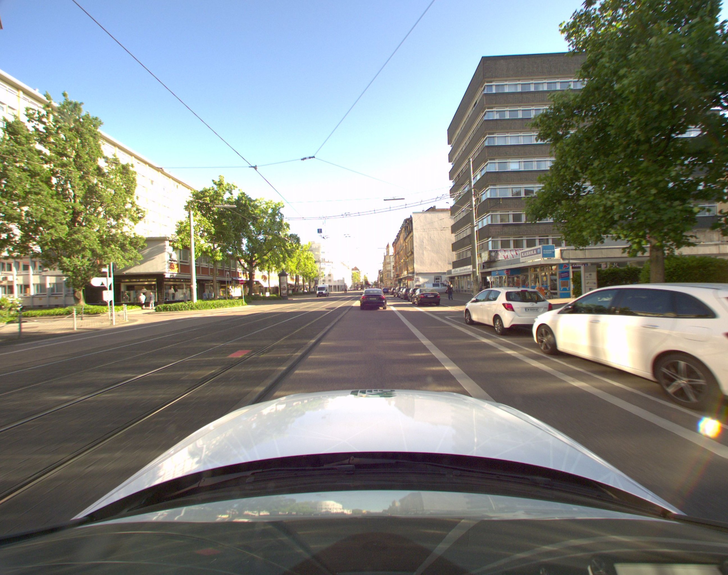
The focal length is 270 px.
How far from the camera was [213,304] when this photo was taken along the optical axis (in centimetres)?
2788

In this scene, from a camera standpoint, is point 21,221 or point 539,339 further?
point 21,221

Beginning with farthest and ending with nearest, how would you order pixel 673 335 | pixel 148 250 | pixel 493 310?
pixel 148 250 → pixel 493 310 → pixel 673 335

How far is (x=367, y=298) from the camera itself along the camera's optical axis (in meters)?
17.9

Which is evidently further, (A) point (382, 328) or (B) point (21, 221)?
(B) point (21, 221)

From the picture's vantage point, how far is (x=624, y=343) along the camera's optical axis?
4.20m

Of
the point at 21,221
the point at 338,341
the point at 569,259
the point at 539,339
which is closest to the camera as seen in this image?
the point at 539,339

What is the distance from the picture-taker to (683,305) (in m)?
3.61

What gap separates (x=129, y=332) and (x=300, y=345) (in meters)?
9.40

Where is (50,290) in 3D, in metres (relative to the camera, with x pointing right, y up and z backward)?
(-48.68, -0.67, -41.63)

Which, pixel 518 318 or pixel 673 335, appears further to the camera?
pixel 518 318

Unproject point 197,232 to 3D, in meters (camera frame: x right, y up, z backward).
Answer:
(-20.92, 6.43, -33.20)

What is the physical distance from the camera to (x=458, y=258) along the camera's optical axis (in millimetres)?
44006

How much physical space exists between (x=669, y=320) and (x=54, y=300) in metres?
64.3

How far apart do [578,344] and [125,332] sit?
1559 cm

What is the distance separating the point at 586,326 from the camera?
4968 millimetres

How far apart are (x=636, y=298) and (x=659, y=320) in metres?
0.54

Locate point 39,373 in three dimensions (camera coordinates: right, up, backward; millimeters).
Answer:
(-5972, -1570, -4932)

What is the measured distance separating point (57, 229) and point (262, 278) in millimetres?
39062

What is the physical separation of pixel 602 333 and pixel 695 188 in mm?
8292

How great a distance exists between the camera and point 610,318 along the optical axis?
4.49m

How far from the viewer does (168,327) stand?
12.1m

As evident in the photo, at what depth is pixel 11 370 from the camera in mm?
5189
